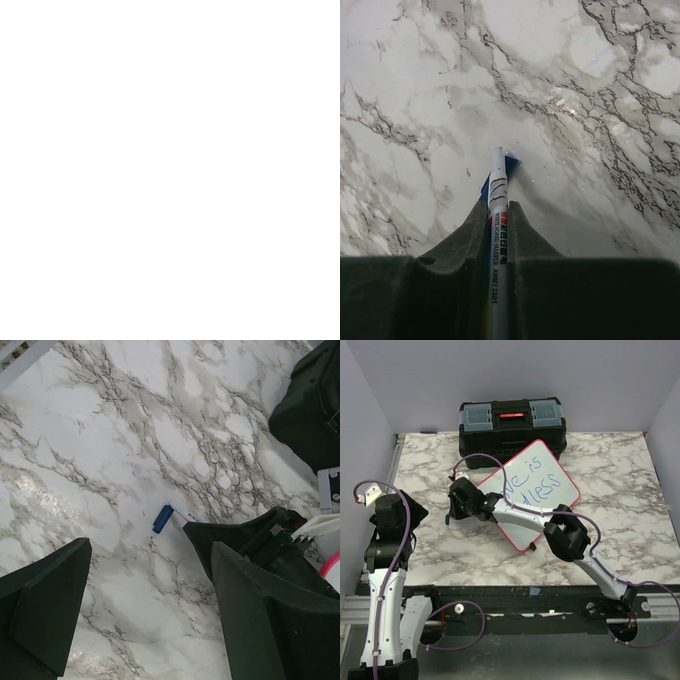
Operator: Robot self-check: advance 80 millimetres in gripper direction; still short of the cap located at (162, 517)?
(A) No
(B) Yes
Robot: B
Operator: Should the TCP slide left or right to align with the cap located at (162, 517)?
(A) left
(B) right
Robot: B
